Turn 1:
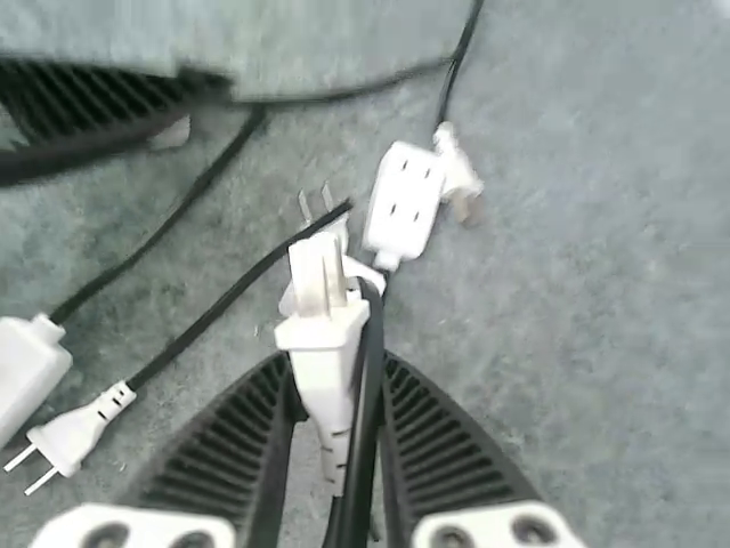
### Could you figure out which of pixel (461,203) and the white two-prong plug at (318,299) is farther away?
Pixel (461,203).

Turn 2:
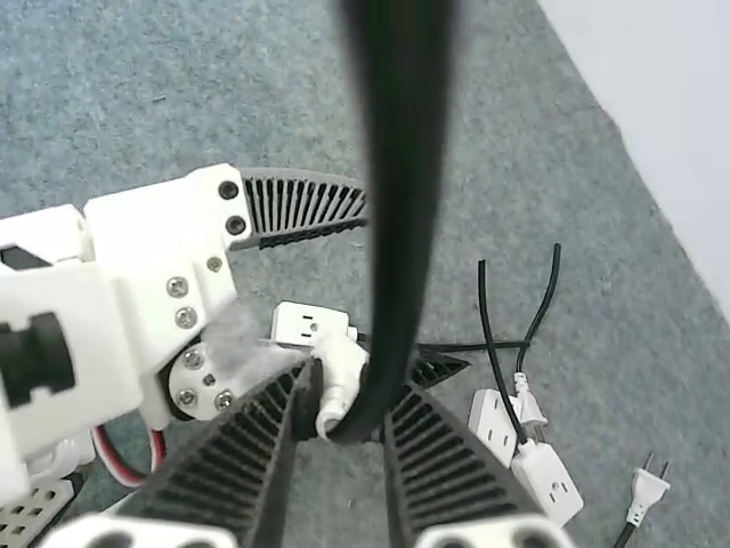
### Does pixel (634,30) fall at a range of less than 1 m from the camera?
Yes.

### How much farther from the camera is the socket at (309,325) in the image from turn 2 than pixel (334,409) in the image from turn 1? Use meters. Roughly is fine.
0.22 m.

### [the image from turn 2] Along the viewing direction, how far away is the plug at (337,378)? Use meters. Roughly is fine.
0.13 m.

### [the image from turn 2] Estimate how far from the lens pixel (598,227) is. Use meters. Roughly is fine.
0.43 m.

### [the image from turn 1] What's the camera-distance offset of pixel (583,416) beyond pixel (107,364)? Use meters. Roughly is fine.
0.05 m.

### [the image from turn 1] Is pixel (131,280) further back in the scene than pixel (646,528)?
No.

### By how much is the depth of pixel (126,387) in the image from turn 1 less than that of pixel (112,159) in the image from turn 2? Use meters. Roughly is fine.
0.14 m.

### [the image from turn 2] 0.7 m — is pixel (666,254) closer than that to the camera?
Yes.

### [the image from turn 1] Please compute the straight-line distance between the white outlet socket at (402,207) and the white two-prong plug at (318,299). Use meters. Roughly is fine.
0.14 m.

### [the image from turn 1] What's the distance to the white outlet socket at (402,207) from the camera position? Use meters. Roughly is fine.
0.25 m.

